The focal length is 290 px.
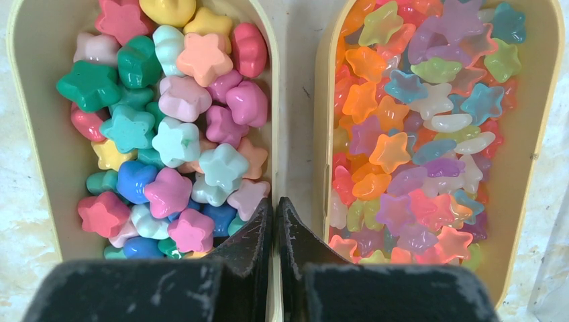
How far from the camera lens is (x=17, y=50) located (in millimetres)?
107

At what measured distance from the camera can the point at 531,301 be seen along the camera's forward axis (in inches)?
8.46

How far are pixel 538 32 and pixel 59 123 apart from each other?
0.713 ft

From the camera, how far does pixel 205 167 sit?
0.137 metres

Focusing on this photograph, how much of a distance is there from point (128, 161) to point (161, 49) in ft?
0.180

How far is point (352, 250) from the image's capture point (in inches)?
6.43

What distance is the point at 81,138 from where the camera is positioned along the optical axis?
0.140 metres

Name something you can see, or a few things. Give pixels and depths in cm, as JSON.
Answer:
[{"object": "cream oval tray", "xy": [21, 101], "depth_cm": 11.2}]

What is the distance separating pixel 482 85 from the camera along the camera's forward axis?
0.140m

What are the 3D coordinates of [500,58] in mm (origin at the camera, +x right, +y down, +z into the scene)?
(104, -50, 137)

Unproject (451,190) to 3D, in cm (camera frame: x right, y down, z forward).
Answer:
(8.9, 1.4, 15.3)

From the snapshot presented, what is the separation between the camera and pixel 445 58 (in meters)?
0.137

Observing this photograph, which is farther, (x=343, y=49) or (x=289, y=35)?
(x=289, y=35)

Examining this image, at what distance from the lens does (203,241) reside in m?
0.146

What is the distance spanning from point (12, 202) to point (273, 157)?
15.8 cm

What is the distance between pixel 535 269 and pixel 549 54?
0.529 feet

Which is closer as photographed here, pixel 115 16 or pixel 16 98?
pixel 115 16
